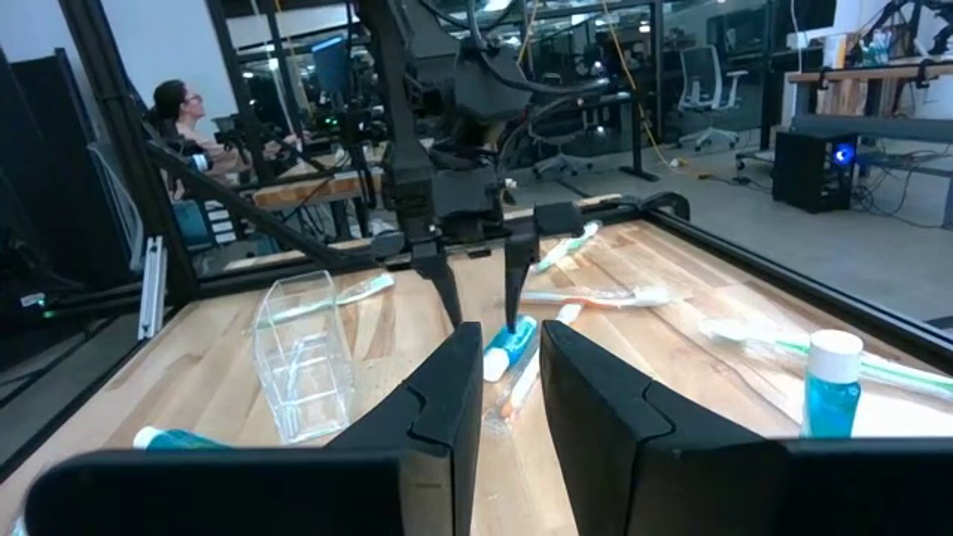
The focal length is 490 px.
With pixel columns counted from the left edge, is the centre column minus the bottle at <831, 386>'s column negative or positive? Format: JSON
Answer:
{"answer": "negative"}
In the camera image, if the gripper moves a little to the right, is it moving away from or toward the bottle at <831, 386>? Format: JSON
Answer:
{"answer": "toward"}
